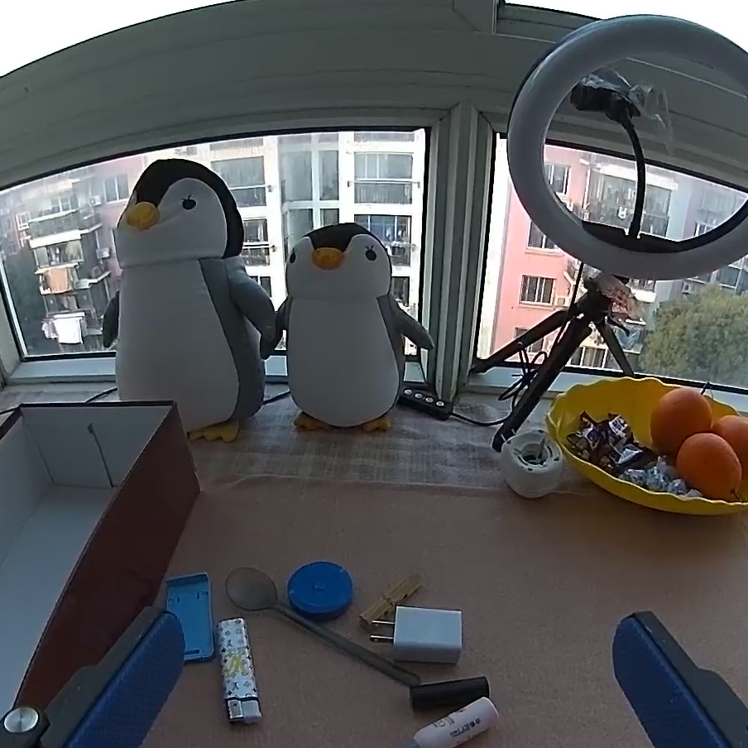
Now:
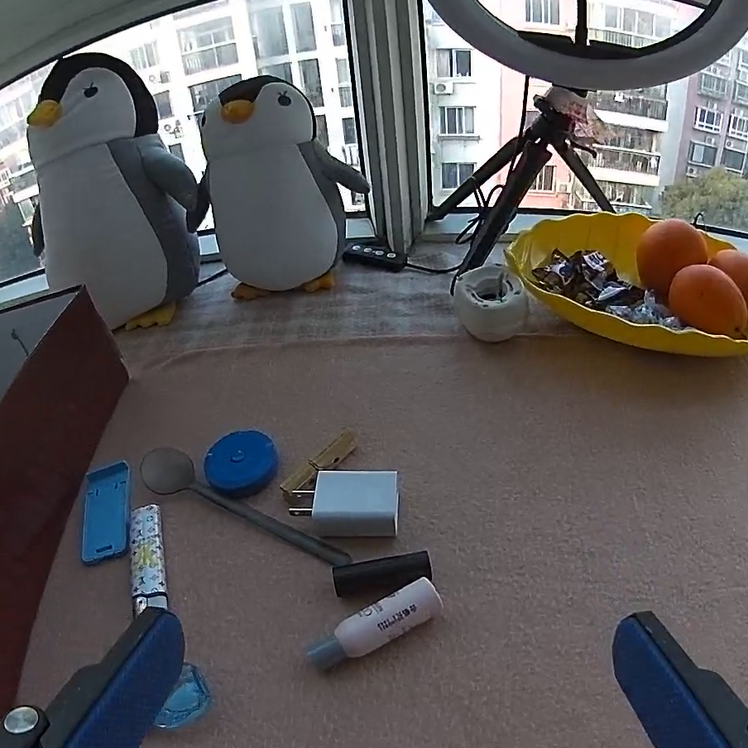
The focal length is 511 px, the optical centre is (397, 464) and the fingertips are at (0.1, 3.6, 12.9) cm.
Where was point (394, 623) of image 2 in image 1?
[462, 732]
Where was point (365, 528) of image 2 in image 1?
[434, 656]
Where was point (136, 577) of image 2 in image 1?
[229, 682]
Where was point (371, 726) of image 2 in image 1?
out of view
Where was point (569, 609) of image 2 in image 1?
[591, 724]
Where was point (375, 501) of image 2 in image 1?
[443, 634]
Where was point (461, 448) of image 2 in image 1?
[506, 593]
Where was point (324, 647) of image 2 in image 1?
out of view
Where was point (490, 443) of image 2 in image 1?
[529, 589]
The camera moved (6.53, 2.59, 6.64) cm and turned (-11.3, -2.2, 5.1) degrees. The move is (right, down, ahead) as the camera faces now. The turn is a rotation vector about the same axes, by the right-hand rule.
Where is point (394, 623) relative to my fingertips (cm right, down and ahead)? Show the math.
Match in image 1: (462, 732)
Lens distortion: too large to triangulate
Depth ≈ 24.3 cm
Right of the camera ≈ -0.2 cm
Down from the camera ≈ 7.8 cm
Offset = (right, down, depth) − fingertips = (-0.2, 7.8, 24.3) − (0.1, 3.6, 12.9) = (-0.3, 4.2, 11.4) cm
Is that point where the fingertips would close? no
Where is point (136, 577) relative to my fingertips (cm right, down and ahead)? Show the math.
Match in image 1: (229, 682)
Lens distortion: too large to triangulate
Depth ≈ 27.3 cm
Right of the camera ≈ -15.6 cm
Down from the camera ≈ 6.7 cm
Offset = (right, down, depth) − fingertips = (-15.6, 6.7, 27.3) − (0.1, 3.6, 12.9) = (-15.7, 3.1, 14.4) cm
Is that point where the fingertips would close? no
